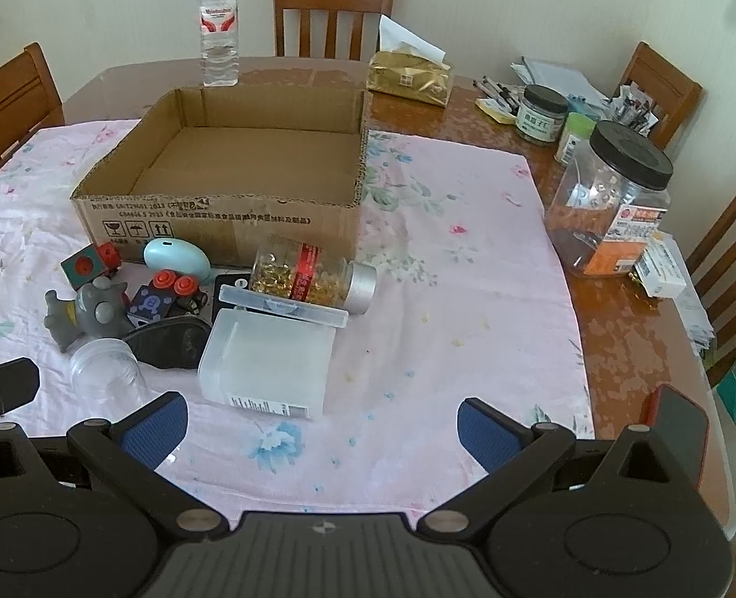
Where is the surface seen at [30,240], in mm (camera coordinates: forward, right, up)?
(347, -366, 67)

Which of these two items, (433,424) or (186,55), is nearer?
(433,424)

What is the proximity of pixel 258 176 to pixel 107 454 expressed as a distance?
397 mm

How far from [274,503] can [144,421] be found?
0.171 metres

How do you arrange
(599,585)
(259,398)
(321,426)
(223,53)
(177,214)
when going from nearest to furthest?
(599,585) < (259,398) < (321,426) < (177,214) < (223,53)

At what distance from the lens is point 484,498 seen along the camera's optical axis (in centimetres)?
6.4

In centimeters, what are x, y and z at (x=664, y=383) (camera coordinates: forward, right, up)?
(33.1, 29.4, -8.0)

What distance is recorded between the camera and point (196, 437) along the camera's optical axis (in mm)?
259

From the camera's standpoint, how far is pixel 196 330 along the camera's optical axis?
10.90 inches

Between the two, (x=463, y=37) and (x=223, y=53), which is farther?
(x=463, y=37)

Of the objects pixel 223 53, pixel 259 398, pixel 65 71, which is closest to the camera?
pixel 259 398

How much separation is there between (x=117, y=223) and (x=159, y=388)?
15.0cm

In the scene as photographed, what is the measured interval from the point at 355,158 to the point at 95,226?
289 millimetres

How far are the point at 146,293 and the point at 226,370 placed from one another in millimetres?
106

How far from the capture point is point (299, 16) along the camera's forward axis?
1.123 metres

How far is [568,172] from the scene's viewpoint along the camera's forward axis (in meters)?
0.389

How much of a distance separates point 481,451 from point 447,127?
550 mm

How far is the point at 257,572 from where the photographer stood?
0.044 metres

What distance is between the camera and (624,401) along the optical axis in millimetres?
315

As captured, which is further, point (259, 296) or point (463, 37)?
point (463, 37)

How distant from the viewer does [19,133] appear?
1.731 ft

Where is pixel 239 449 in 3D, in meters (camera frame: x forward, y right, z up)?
(0.258, -0.084, -0.101)

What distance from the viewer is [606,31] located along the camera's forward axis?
1112 mm
